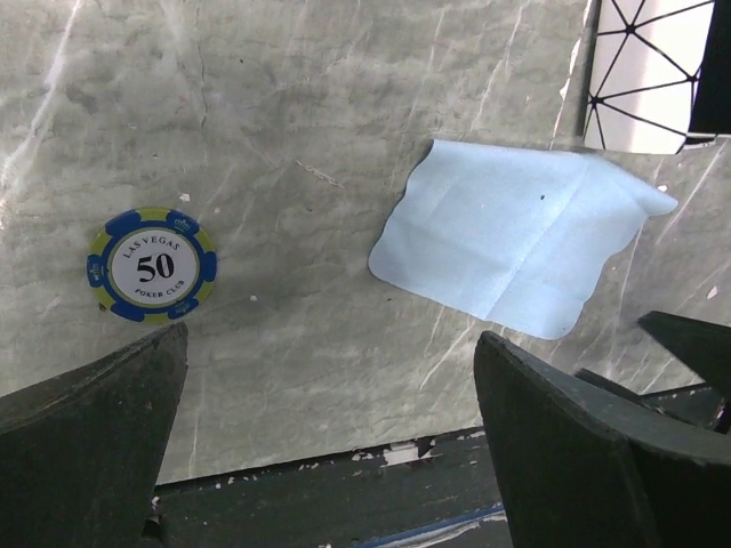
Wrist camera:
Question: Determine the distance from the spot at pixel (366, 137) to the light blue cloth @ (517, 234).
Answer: 9cm

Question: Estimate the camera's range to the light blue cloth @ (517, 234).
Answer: 23cm

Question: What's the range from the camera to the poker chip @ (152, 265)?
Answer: 16cm

